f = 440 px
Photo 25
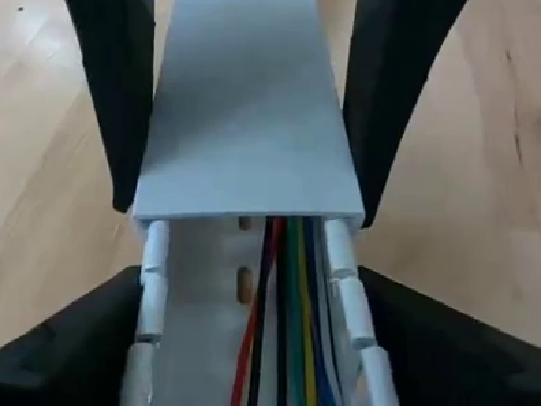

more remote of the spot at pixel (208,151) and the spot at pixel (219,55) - The spot at pixel (219,55)
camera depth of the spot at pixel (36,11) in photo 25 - 29.6 centimetres
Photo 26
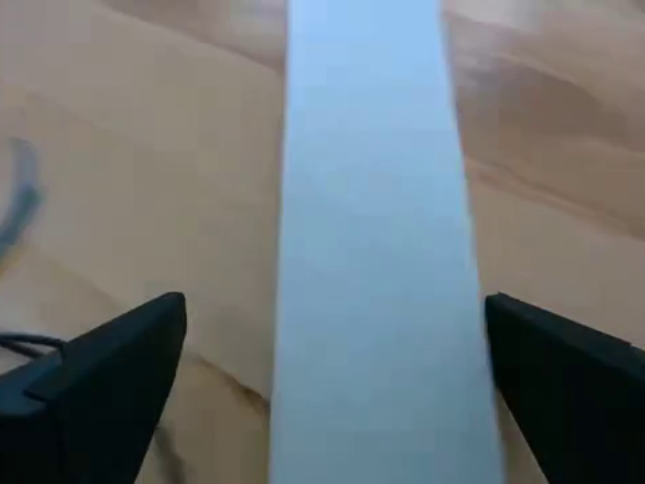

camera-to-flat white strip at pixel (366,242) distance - 10.5 centimetres
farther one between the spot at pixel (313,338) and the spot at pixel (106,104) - The spot at pixel (106,104)
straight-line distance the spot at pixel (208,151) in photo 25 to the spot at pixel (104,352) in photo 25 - 5.5 centimetres
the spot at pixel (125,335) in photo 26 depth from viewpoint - 7.6 centimetres
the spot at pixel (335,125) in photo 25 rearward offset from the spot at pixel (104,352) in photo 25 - 4.9 centimetres
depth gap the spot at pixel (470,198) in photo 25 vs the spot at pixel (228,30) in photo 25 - 6.3 centimetres
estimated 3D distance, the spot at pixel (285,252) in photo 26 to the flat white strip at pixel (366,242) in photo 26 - 1.9 centimetres
